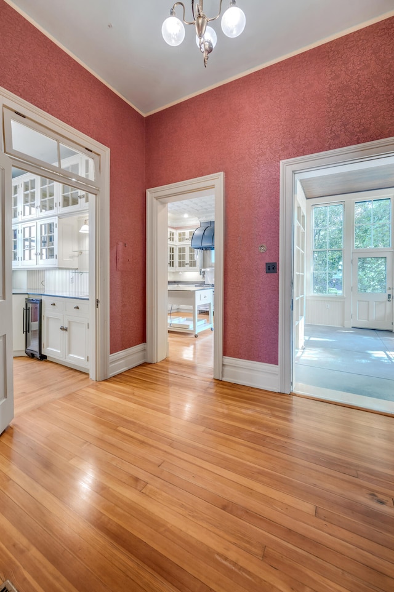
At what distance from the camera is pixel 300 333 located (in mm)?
4105

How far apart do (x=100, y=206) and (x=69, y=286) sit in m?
2.11

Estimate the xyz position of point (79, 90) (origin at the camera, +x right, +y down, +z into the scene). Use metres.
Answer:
(-1.17, -2.05, 2.44)

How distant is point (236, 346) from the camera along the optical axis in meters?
2.71

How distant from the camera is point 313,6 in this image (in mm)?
1951

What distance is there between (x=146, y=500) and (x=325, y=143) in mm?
2993

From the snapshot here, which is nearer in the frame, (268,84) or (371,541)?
(371,541)

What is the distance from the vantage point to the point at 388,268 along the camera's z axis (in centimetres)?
554

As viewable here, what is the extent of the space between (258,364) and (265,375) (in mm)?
126

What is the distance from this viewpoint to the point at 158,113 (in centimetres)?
314

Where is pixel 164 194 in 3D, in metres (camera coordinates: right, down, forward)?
(-0.42, -1.30, 3.12)

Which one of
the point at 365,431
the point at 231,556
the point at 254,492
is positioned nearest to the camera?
the point at 231,556

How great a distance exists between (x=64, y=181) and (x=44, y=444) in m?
2.20

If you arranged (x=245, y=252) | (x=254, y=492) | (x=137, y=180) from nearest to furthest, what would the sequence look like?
(x=254, y=492) → (x=245, y=252) → (x=137, y=180)

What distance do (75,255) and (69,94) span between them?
2286 millimetres

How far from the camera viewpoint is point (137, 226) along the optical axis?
319 cm

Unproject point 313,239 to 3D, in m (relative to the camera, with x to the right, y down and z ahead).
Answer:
(2.96, -1.45, 6.23)

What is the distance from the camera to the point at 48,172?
2.15 m

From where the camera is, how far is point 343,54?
2152mm

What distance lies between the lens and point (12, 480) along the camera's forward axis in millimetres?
1392

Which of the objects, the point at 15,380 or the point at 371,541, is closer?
the point at 371,541

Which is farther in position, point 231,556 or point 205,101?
point 205,101

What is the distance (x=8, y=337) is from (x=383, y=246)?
6.91m
